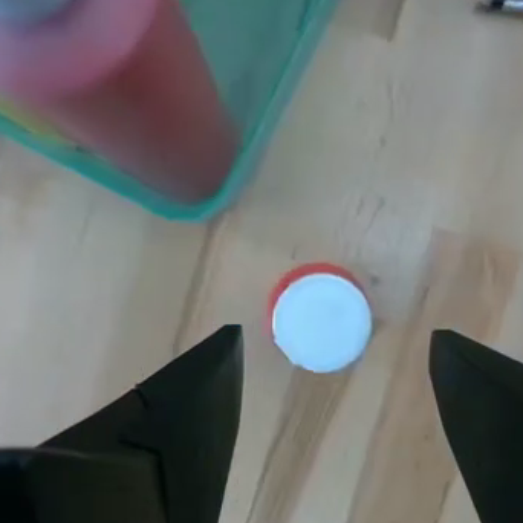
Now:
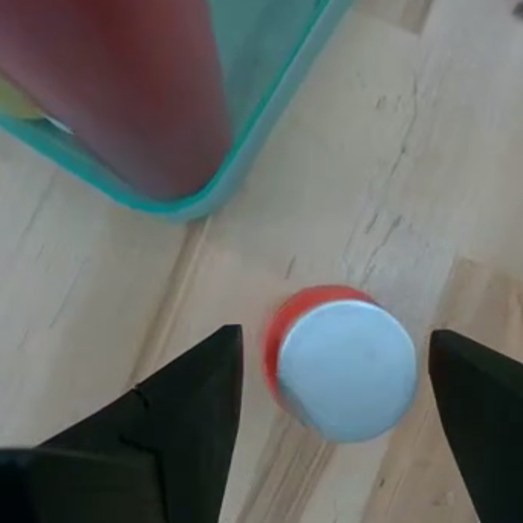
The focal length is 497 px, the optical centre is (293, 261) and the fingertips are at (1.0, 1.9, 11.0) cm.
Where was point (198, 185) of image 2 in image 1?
[213, 190]
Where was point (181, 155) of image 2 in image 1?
[196, 171]
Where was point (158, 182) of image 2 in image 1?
[181, 190]
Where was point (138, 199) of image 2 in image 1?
[167, 207]
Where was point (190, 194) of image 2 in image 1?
[208, 199]
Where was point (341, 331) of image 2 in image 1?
[314, 297]
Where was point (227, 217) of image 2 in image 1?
[240, 211]
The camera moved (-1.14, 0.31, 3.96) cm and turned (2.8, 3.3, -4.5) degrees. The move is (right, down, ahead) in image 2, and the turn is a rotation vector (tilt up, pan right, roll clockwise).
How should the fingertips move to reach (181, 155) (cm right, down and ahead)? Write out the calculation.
Match in image 1: (196, 171)
Lens distortion: small
With the camera's turn undone = (196, 171) rotated by (-2.8, -3.3, 4.5) degrees = (173, 186)
Shift in y = 186 − 155 = 31 px
Pixels from centre = 186 − 261 = -75 px
Depth = (focal length × move down − pixels from centre × move ahead) / shift = (497 × 0.31 − (-75) × 3.96) / 31 = (154.07 − (-297)) / 31 = 451.07 / 31 = 14.6 cm
Right of the camera = (x − centre x) × depth / focal length = (181 − 293) × 14.6 / 497 = -3.3 cm
Down from the camera = (y − centre y) × depth / focal length = (155 − 261) × 14.6 / 497 = -3.1 cm
From the fingertips = (right, down, depth) − fingertips = (-3.3, -3.1, 14.6) − (1.0, 1.9, 11.0) = (-4.3, -5.0, 3.6) cm
Between the fingers? no
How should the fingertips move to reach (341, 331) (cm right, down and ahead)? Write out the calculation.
Match in image 1: (314, 297)
Lens distortion: small
With the camera's turn undone = (314, 297) rotated by (-2.8, -3.3, 4.5) degrees = (282, 322)
Shift in x = 282 − 341 = -59 px
Pixels from centre = 282 − 293 = -11 px
Depth = (focal length × move right − pixels from centre × move ahead) / shift = (497 × (-1.14) − (-11) × 3.96) / (-59) = (-566.58 − (-43.56)) / (-59) = -523.02 / (-59) = 8.9 cm
Right of the camera = (x − centre x) × depth / focal length = (341 − 293) × 8.9 / 497 = 0.9 cm
Down from the camera = (y − centre y) × depth / focal length = (331 − 261) × 8.9 / 497 = 1.3 cm
From the fingertips = (right, down, depth) − fingertips = (0.9, 1.3, 8.9) − (1.0, 1.9, 11.0) = (-0.1, -0.6, -2.1) cm
Between the fingers? maybe
